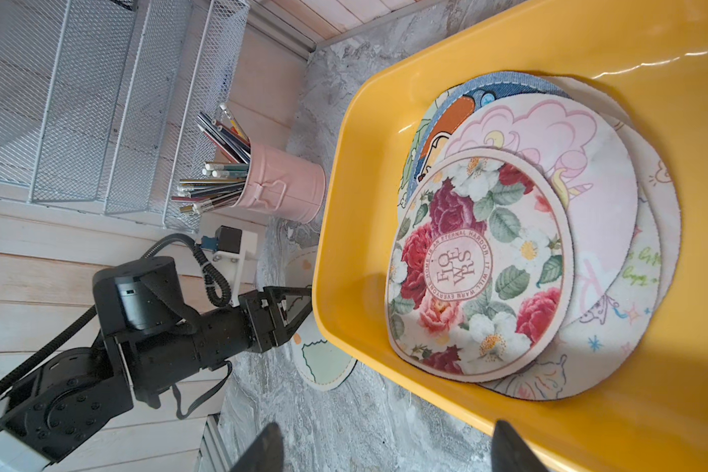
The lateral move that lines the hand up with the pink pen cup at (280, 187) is 6 inches to the left.
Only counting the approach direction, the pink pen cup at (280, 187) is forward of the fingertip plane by 15 inches.
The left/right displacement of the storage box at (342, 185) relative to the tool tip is 2 inches to the left.
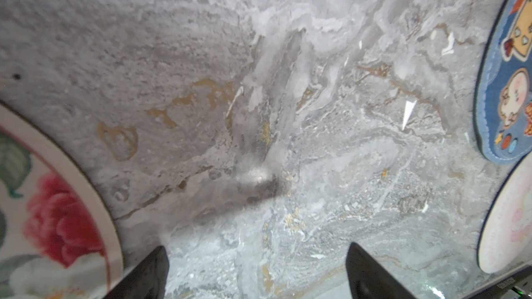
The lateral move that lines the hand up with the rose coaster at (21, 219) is 4 inches to the left.
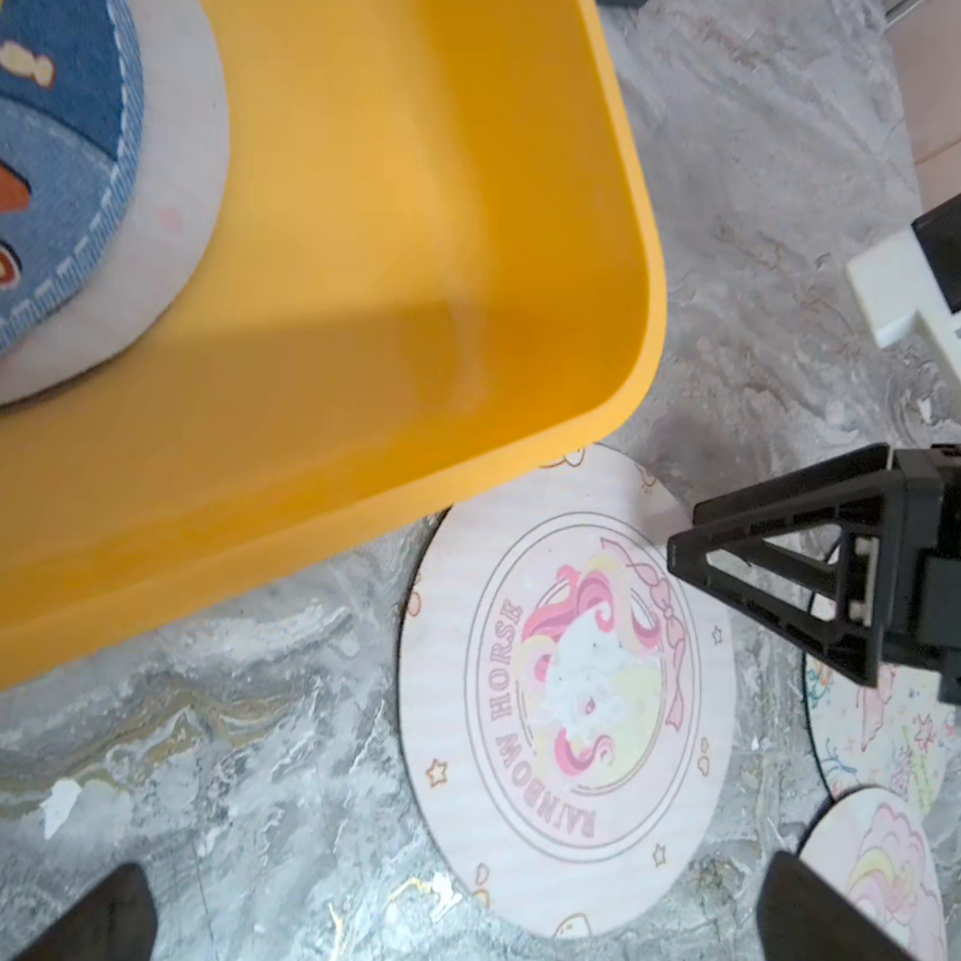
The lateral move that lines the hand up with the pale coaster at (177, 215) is 3 inches to the left.
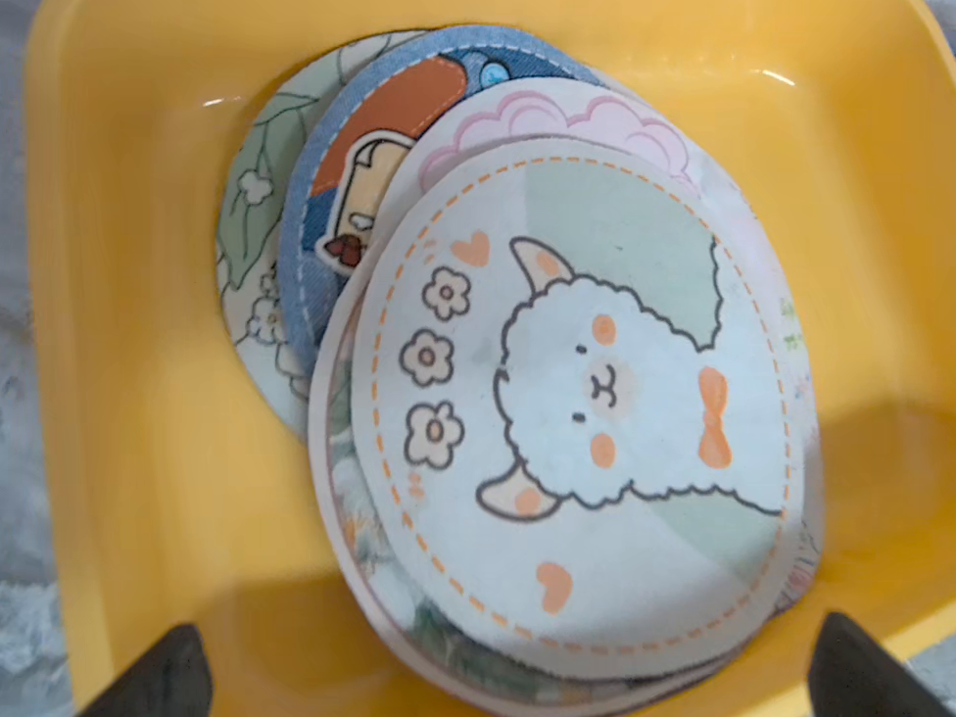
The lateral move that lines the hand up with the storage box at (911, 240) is 7 inches to the right.
